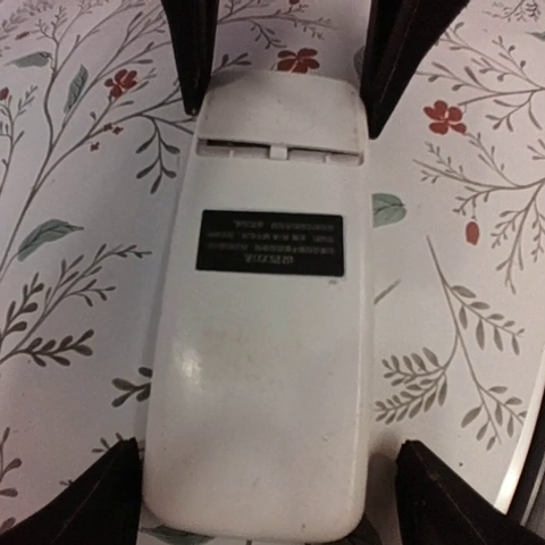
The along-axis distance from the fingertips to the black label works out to 28 millimetres.
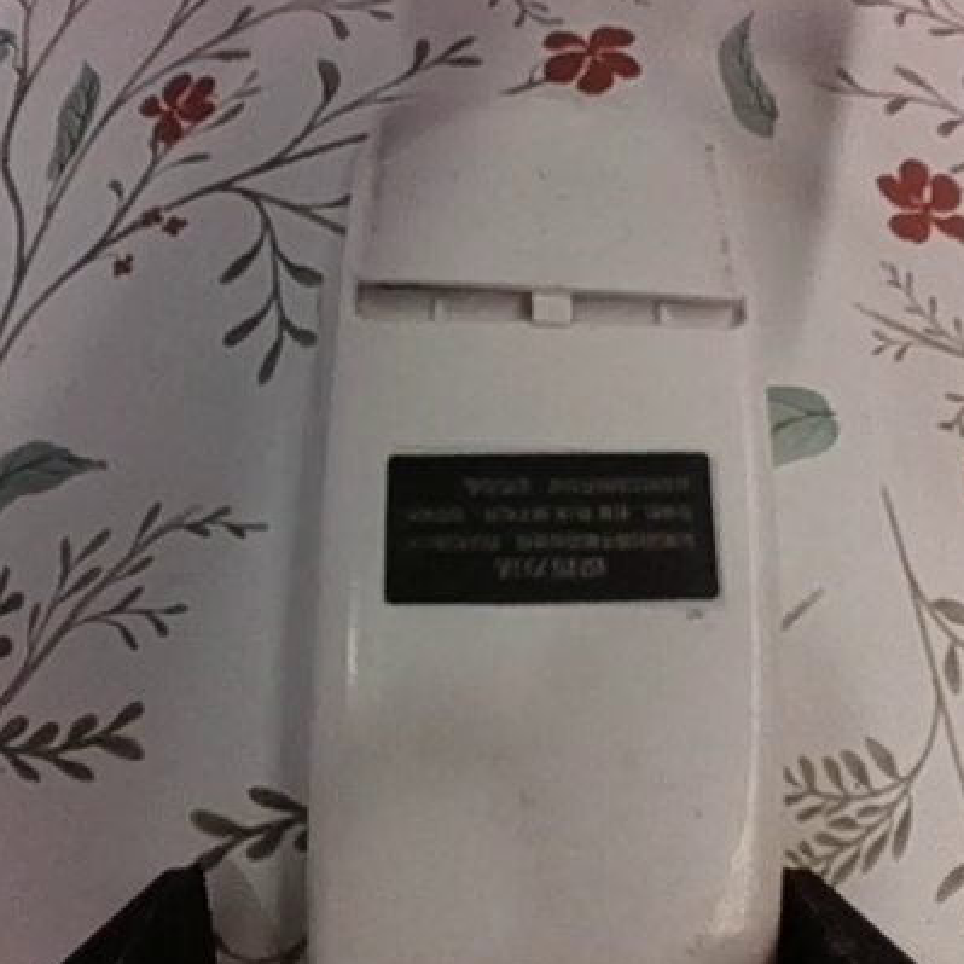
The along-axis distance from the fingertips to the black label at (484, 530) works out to 18 millimetres.
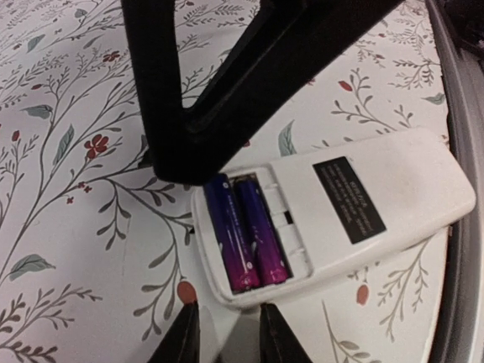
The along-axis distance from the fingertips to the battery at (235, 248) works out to 14 millimetres.
